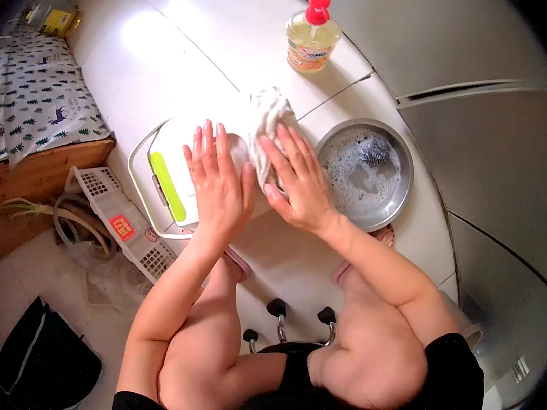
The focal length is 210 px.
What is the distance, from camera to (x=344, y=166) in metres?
0.478

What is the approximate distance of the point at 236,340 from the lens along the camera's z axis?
0.294 meters

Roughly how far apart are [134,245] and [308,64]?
62.7 cm

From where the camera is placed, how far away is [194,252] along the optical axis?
0.275 m

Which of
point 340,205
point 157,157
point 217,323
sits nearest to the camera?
point 217,323

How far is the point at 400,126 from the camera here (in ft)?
1.482

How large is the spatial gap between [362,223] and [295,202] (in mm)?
311

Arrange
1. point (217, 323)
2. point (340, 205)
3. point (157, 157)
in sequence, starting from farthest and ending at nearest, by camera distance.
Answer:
point (340, 205) > point (157, 157) > point (217, 323)

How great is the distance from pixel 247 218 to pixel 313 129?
306 mm

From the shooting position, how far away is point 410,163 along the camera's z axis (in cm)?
43.0

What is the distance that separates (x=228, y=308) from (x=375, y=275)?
0.881 feet

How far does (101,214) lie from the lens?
1.359 ft

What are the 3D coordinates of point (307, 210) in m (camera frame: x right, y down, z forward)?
(0.049, 0.007, 0.301)

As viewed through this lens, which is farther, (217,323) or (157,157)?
(157,157)

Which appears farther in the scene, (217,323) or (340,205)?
(340,205)

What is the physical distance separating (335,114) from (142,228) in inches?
25.02

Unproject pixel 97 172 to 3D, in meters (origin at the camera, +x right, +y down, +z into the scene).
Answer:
(-0.529, -0.105, 0.464)

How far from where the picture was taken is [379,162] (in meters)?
0.456

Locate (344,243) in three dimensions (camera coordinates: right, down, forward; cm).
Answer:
(11.0, 5.9, 30.6)

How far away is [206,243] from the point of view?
276 millimetres

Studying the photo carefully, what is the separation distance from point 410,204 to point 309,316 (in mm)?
511

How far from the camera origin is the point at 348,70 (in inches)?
17.05
